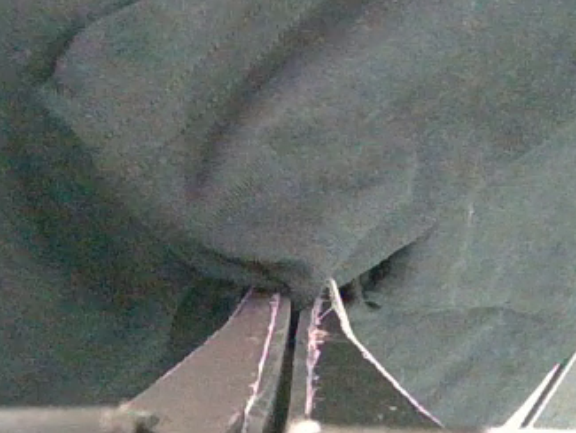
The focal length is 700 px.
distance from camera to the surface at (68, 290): 141 millimetres
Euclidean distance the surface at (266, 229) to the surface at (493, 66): 64 millimetres
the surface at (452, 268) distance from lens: 200 millimetres
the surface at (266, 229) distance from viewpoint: 130 millimetres
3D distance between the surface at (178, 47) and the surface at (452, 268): 112 millimetres
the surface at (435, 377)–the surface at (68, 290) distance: 132 millimetres
